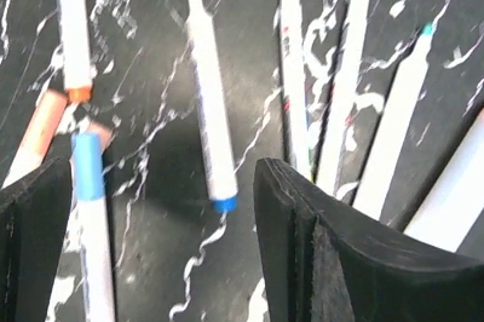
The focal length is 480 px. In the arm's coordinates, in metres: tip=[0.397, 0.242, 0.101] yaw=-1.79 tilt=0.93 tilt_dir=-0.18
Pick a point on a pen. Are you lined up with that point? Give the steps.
Pen: at (211, 93)
Spot straight below the gripper: (175, 155)
Error right in the picture ≈ 0.017 m
Error up in the picture ≈ 0.029 m
Picture right, in the arm's axes = (cos(yaw), sin(yaw)) = (cos(-1.79), sin(-1.79)) = (-0.217, -0.976)
Picture up, in the arm's axes = (-sin(yaw), cos(yaw)) = (0.976, -0.217)
Move = error right · picture right + error up · picture up = 0.017 · (-0.217, -0.976) + 0.029 · (0.976, -0.217) = (0.025, -0.023) m
New position = tip + move = (0.397, 0.242) + (0.025, -0.023) = (0.422, 0.219) m
Length of the move = √(0.025² + (-0.023)²) = 0.034 m
Lined up (within 0.02 m)? 0.034 ≥ 0.02, so no
